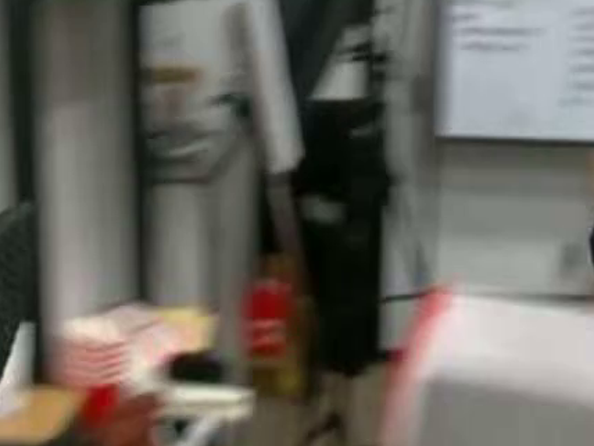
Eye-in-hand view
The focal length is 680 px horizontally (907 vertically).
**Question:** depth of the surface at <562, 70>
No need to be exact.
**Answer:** about 91in

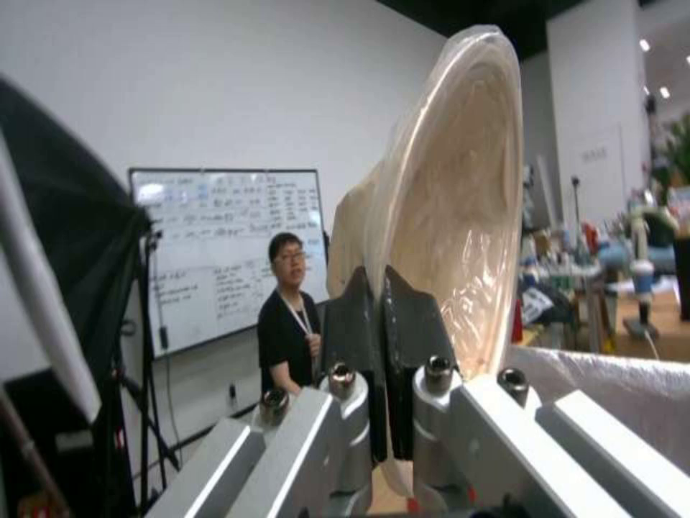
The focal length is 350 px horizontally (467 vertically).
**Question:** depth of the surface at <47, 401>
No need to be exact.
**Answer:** about 74in

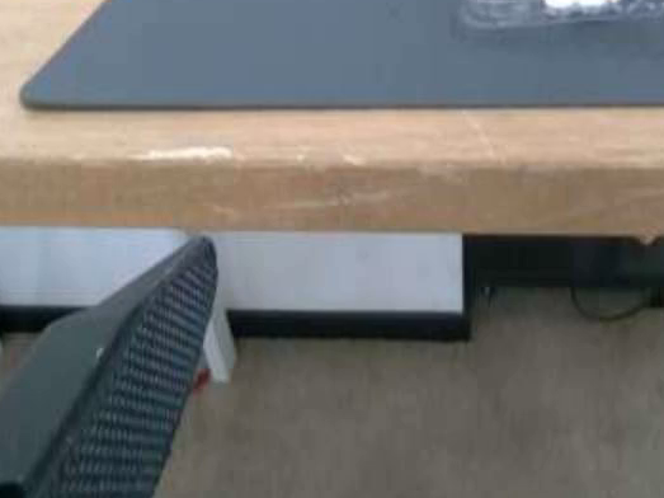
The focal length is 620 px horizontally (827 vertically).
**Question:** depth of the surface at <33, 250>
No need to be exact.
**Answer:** about 47in

